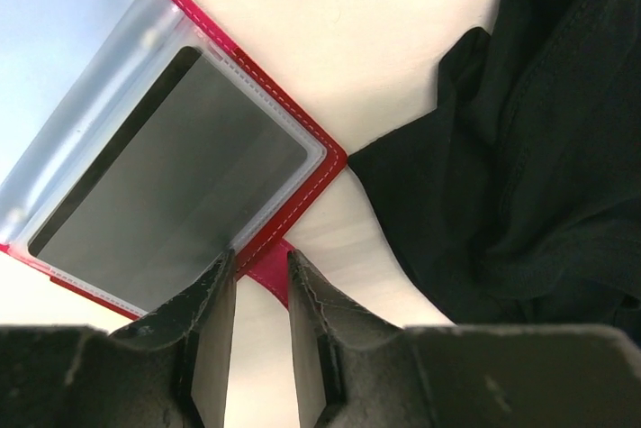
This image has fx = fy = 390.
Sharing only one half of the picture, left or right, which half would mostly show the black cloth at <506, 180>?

right

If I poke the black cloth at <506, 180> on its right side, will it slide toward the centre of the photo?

yes

